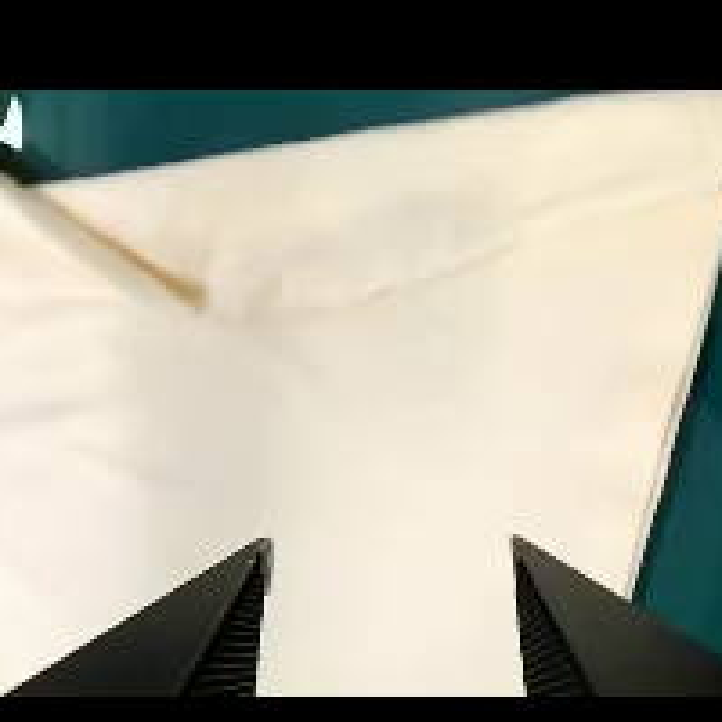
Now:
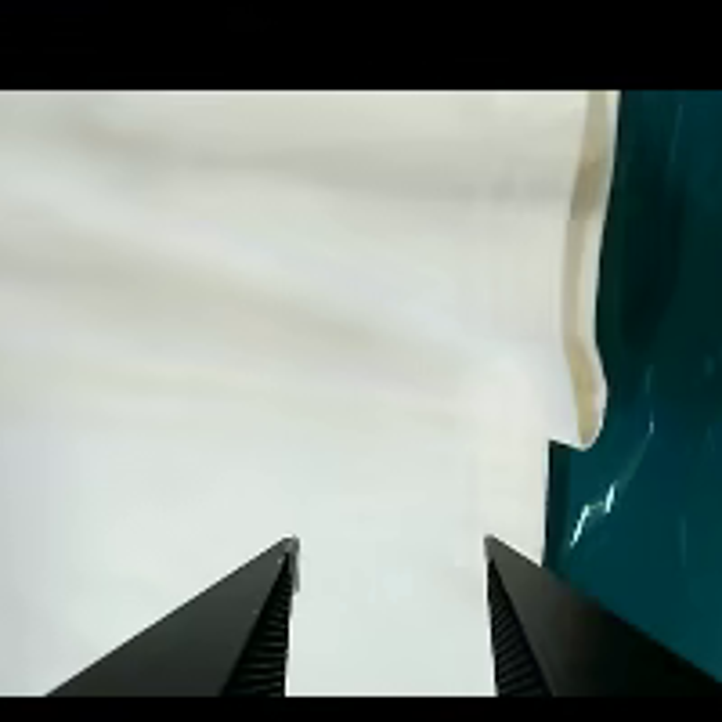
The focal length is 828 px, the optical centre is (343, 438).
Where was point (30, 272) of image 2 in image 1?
[302, 460]
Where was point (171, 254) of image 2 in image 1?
[410, 464]
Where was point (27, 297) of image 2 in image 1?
[295, 476]
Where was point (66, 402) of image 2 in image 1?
[306, 555]
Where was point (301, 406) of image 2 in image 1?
[489, 588]
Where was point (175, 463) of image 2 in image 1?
[380, 614]
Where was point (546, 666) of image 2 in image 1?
on the gripper
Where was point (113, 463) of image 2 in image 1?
[332, 606]
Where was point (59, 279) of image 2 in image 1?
[322, 468]
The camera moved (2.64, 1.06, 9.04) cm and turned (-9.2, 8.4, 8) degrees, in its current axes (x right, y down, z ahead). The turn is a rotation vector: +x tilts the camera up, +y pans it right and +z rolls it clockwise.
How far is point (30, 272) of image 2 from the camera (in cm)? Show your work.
Match in image 1: (302, 460)
Lens distortion: small
With the camera's turn undone = (302, 460) rotated by (9.2, -8.4, -8) degrees = (172, 340)
Parallax in x = 172 − 30 = 142 px
Pixels from centre = 172 − 343 = -171 px
Depth = (focal length × move right − pixels from centre × move ahead) / parallax = (828 × 2.64 − (-171) × 9.04) / 142 = (2185.92 − (-1545.84)) / 142 = 3731.76 / 142 = 26.3 cm
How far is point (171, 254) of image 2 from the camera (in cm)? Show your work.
Match in image 1: (410, 464)
Lens distortion: small
With the camera's turn undone = (410, 464) rotated by (9.2, -8.4, -8) degrees = (282, 330)
Parallax in x = 282 − 171 = 111 px
Pixels from centre = 282 − 343 = -61 px
Depth = (focal length × move right − pixels from centre × move ahead) / parallax = (828 × 2.64 − (-61) × 9.04) / 111 = (2185.92 − (-551.44)) / 111 = 2737.36 / 111 = 24.7 cm
